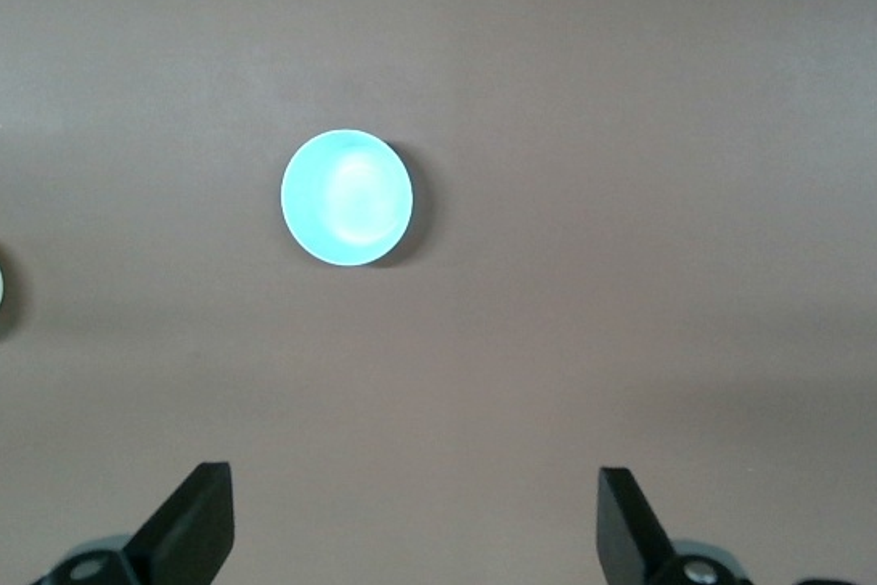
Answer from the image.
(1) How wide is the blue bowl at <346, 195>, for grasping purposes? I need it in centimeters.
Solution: 11.7 centimetres
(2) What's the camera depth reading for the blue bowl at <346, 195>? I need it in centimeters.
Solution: 59.0 centimetres
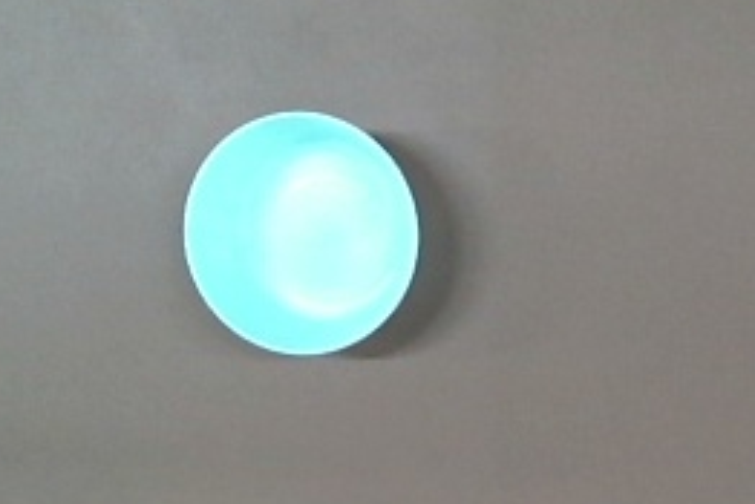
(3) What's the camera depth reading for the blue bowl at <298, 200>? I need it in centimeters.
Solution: 58.9 centimetres
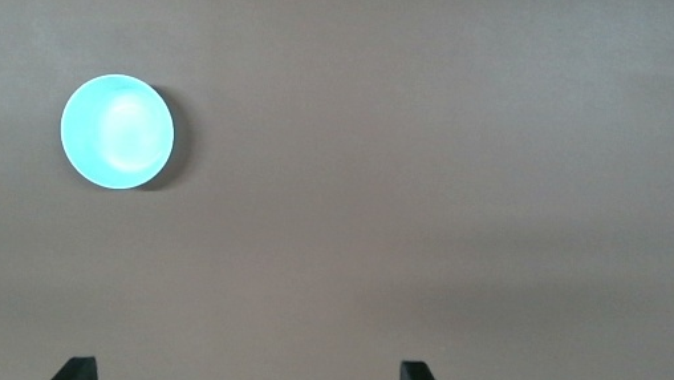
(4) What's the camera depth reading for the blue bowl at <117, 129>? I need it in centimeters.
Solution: 57.9 centimetres
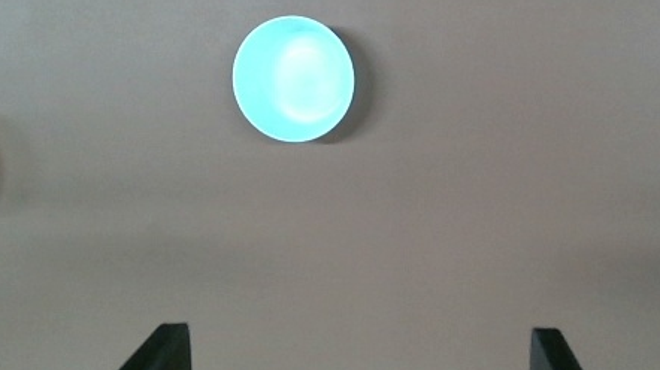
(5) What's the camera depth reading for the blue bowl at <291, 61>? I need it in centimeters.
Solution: 58.9 centimetres
